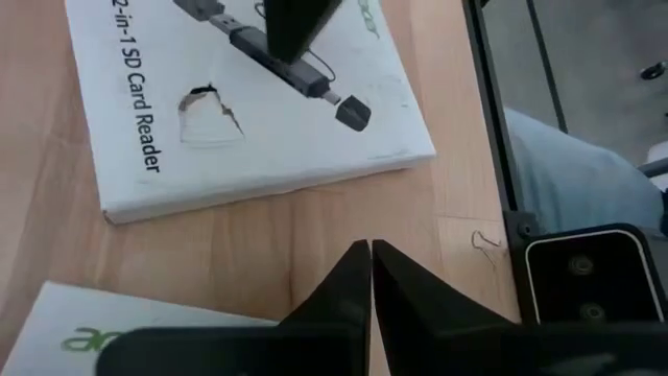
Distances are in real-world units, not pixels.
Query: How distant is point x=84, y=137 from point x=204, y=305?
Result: 6 cm
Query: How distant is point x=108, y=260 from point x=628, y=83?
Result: 324 cm
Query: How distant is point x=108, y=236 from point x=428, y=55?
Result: 17 cm
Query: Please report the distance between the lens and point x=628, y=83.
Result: 238 cm
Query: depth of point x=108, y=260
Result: 9 cm
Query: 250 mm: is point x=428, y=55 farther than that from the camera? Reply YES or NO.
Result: NO
